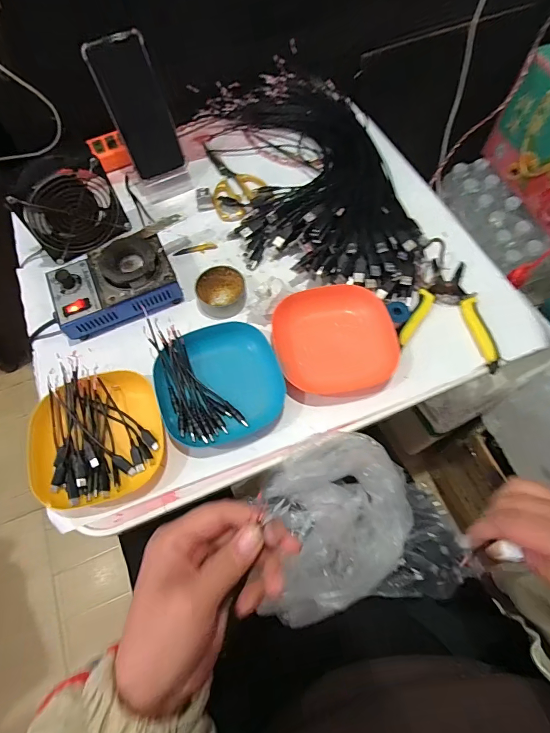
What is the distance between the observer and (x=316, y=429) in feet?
1.395

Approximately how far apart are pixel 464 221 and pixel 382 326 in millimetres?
690

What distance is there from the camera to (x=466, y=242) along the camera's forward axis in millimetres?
531

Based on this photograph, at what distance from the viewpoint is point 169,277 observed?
18.84 inches

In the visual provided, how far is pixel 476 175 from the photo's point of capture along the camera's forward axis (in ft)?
3.270

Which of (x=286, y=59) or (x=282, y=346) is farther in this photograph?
(x=286, y=59)

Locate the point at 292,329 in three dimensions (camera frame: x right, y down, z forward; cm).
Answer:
(2.1, -4.5, 47.2)

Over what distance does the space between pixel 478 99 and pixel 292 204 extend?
22.51 inches

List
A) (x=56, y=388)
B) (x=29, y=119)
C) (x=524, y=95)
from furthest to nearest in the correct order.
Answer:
1. (x=524, y=95)
2. (x=29, y=119)
3. (x=56, y=388)

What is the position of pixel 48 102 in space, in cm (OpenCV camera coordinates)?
(-31.8, -37.1, 53.8)

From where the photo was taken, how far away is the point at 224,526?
253mm

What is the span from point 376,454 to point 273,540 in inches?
6.60

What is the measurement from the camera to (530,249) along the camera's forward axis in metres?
0.851

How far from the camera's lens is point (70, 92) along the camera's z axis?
1.839 feet

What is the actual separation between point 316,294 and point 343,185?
17.6cm

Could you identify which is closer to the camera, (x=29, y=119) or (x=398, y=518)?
(x=398, y=518)

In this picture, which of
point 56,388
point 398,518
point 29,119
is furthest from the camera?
point 29,119

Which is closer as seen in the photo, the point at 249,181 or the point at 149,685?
the point at 149,685

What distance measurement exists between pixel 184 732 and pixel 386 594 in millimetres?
223

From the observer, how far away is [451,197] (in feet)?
3.321

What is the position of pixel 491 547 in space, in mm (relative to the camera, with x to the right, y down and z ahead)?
(148, 124, 264)

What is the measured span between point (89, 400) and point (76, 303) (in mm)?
121

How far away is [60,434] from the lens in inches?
16.45
